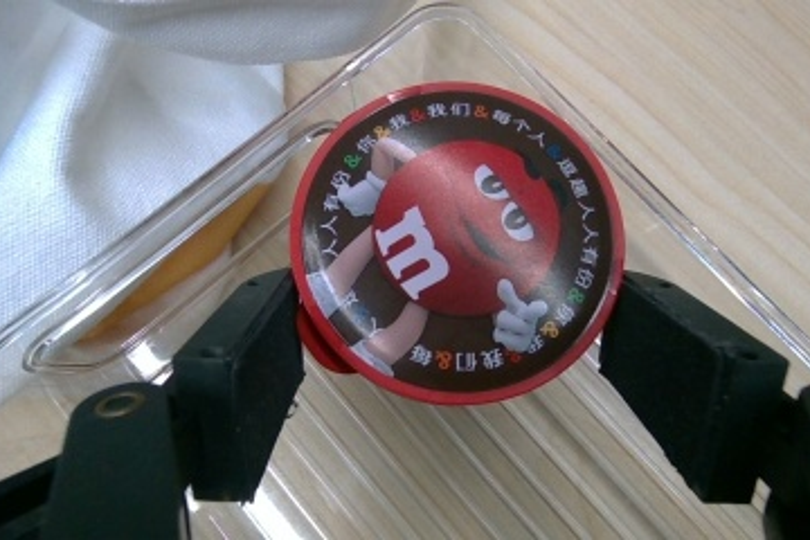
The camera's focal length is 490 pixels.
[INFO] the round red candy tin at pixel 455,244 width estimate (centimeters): 5.6
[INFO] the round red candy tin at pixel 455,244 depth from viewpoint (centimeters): 8.1
